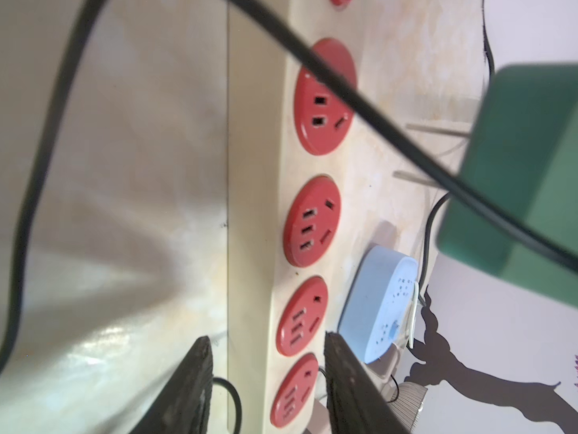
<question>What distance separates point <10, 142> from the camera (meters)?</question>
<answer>0.056 m.</answer>
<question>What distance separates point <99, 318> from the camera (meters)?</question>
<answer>0.084 m.</answer>
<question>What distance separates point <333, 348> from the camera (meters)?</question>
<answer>0.089 m.</answer>
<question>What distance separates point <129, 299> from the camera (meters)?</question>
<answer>0.091 m.</answer>
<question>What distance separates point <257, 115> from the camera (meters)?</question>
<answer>0.091 m.</answer>
